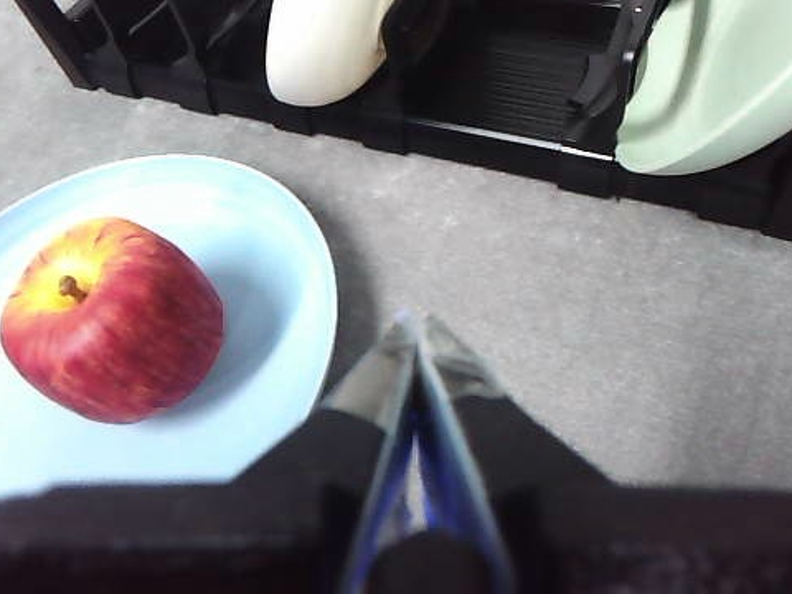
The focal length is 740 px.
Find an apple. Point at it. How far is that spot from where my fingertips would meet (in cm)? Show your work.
Where the fingertips would meet: pixel (416, 339), depth ≈ 13.4 cm
Apple: pixel (113, 317), depth ≈ 24.8 cm
Forward = object depth - fingertip depth = 24.8 - 13.4 = 11.4 cm
Right of the fingertips ≈ -10.1 cm
Down from the fingertips ≈ 1.4 cm
Distance = √(forward² + right² + down²) = √(11.4² + (-10.1)² + 1.4²) = 15.3 cm
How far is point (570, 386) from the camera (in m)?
0.28
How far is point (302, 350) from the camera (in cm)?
30.3
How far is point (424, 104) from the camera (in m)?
0.37
